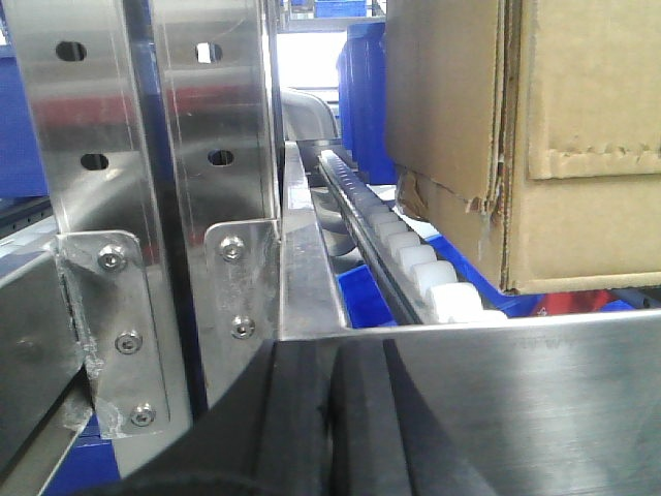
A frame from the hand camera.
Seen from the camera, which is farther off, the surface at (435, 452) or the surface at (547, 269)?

the surface at (547, 269)

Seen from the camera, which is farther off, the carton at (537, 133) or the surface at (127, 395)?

the surface at (127, 395)

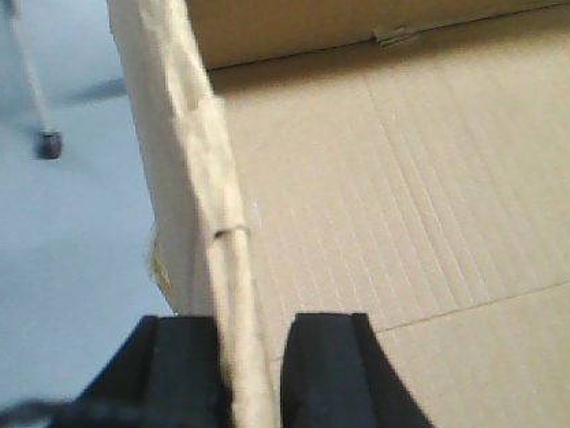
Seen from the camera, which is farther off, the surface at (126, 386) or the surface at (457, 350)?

the surface at (457, 350)

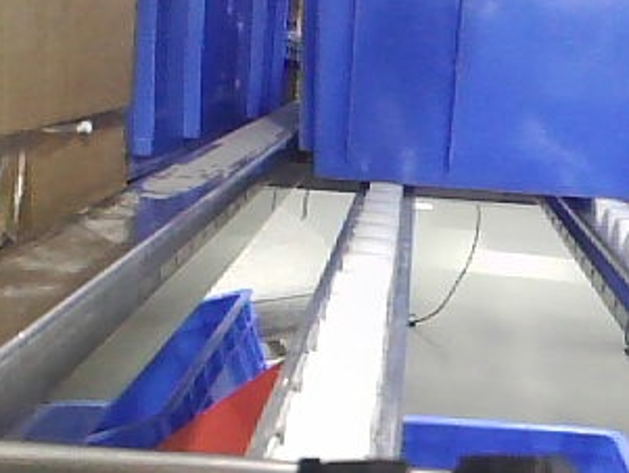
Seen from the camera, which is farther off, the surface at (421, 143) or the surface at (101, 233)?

the surface at (421, 143)

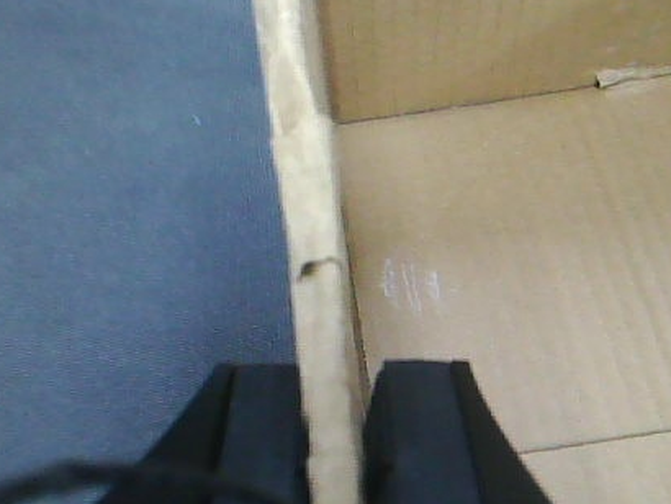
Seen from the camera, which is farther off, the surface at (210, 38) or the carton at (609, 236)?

the surface at (210, 38)

